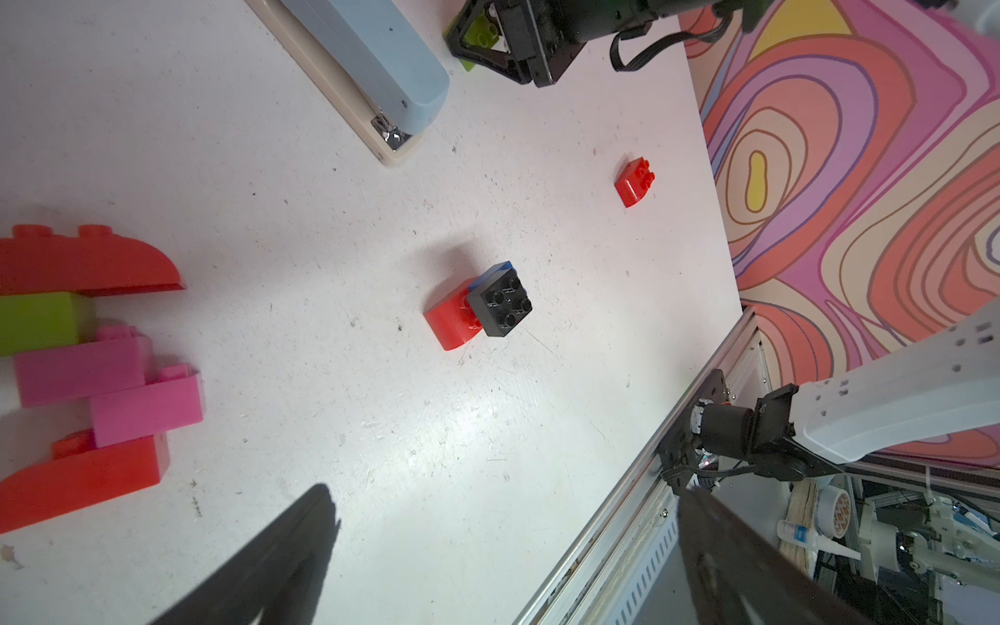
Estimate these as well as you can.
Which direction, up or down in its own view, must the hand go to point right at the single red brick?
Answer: That's a move up.
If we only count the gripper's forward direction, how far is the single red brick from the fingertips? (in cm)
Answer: Looks like 36.5 cm.
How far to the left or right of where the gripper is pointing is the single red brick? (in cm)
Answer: My estimate is 15.6 cm right.
